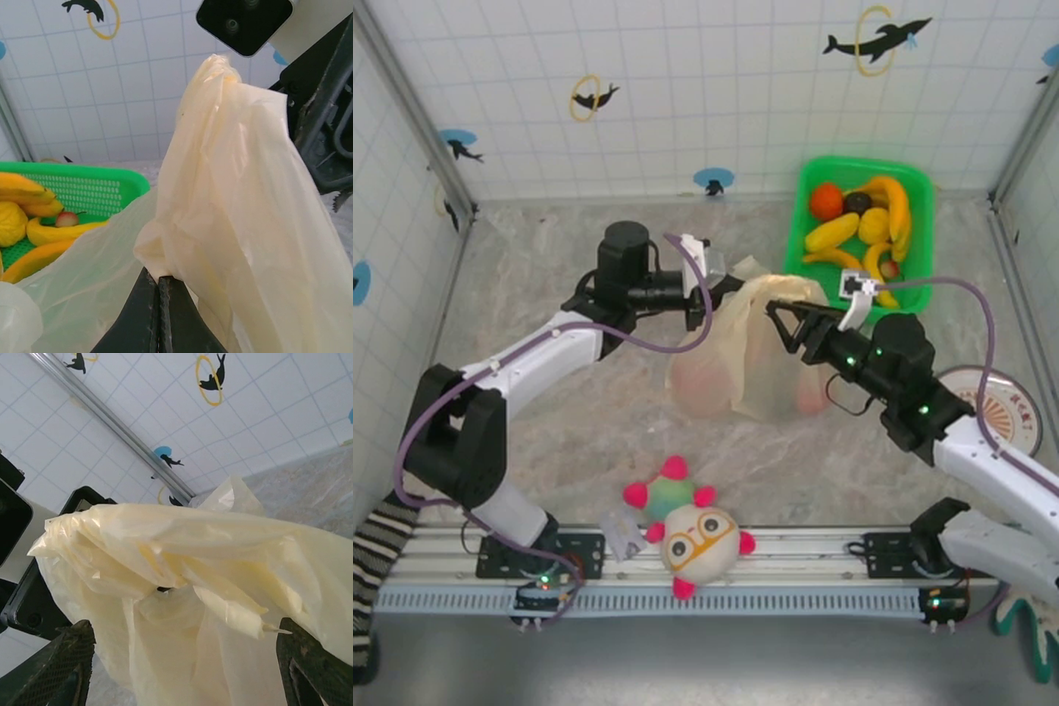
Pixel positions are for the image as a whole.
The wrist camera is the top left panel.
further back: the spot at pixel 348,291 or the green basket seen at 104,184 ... the green basket seen at 104,184
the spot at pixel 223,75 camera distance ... 0.085 m
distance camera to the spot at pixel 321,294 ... 0.070 m
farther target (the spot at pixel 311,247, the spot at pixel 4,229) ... the spot at pixel 4,229
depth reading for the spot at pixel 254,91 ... 0.079 m
